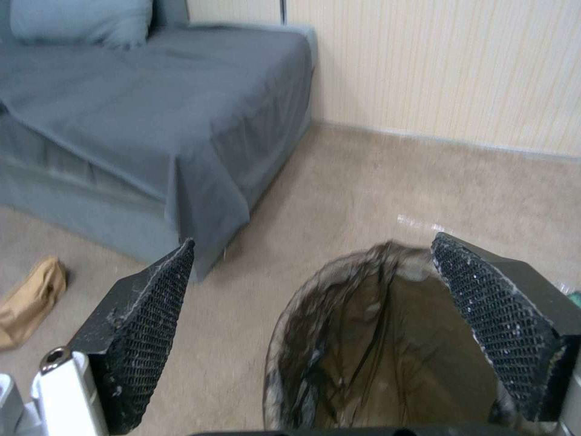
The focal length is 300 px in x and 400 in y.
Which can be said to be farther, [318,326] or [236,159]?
[236,159]

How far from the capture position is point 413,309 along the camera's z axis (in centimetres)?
34.7

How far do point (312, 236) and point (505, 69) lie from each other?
2.179 ft

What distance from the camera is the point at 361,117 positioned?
1070 mm

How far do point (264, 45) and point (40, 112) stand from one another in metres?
0.541

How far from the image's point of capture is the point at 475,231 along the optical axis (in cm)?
70.9

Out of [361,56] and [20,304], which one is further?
[361,56]

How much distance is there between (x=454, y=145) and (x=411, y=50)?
0.273 meters

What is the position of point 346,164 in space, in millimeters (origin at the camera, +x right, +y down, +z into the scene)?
(180, -135, 937)

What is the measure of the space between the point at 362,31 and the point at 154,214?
0.755 metres

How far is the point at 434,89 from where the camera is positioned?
931 mm

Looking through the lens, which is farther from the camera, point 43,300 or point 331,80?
point 331,80

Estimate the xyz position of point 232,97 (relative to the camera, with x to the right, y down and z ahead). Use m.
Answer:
(-0.117, -0.190, 0.608)

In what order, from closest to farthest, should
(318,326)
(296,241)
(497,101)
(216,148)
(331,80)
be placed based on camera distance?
(318,326) < (216,148) < (296,241) < (497,101) < (331,80)

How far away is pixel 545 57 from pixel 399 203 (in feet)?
1.611

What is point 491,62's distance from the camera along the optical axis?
83.8 centimetres

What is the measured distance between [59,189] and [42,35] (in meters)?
0.579

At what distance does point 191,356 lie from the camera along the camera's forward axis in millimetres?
554

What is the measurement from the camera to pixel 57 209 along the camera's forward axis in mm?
762

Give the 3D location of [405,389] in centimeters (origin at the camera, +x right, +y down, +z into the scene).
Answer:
(16.1, 17.5, 40.7)

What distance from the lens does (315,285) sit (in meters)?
0.319

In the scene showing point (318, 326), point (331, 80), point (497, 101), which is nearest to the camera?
point (318, 326)

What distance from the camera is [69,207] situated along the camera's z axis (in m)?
0.734
